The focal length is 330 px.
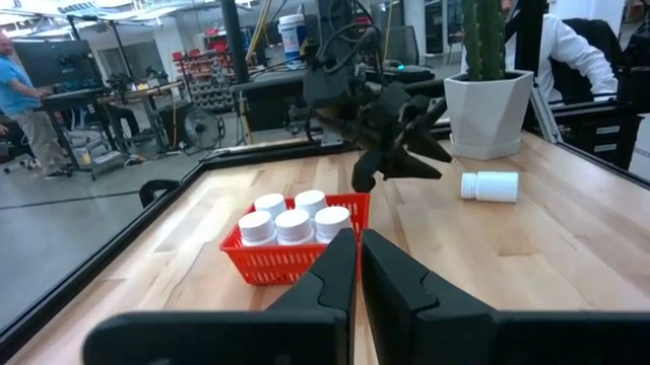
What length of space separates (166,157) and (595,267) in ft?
12.230

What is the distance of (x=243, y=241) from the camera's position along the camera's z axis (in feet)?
1.112

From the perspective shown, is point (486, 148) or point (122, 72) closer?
point (486, 148)

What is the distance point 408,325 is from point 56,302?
17.87 inches

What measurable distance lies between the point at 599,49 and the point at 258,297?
1.366 metres

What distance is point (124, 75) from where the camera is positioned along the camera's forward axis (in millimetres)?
3270

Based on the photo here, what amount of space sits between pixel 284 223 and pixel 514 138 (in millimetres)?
455

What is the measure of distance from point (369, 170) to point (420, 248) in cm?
11.8

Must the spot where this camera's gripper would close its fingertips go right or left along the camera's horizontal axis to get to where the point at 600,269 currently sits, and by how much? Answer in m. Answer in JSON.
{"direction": "right", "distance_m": 0.245}

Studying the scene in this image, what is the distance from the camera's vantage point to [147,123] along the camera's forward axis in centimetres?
365.3

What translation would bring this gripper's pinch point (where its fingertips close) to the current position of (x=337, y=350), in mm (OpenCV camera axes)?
(-9, -1, -73)

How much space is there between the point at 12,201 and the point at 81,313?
11.989 ft

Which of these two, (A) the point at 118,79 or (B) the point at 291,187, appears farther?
(A) the point at 118,79

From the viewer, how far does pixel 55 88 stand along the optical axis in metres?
2.955

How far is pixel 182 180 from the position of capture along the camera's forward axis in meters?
0.640

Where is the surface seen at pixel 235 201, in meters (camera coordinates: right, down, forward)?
(-0.156, 0.026, 0.553)

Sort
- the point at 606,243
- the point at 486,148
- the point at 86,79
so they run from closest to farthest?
the point at 606,243
the point at 486,148
the point at 86,79

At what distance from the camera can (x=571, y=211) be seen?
0.391 meters

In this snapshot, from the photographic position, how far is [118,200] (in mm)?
2638

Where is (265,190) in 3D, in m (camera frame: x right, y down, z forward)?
(-0.110, 0.008, 0.577)

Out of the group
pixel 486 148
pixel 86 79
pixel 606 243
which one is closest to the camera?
pixel 606 243

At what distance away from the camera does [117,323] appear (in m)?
0.035

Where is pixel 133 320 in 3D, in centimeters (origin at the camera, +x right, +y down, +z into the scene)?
(-2.1, 1.5, 3.5)

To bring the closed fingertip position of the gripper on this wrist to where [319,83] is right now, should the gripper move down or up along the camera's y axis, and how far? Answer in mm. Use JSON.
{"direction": "up", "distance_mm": 139}

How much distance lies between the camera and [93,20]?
10.668 ft

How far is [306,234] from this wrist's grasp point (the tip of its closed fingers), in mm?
223

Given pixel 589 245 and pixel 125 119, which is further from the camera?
pixel 125 119
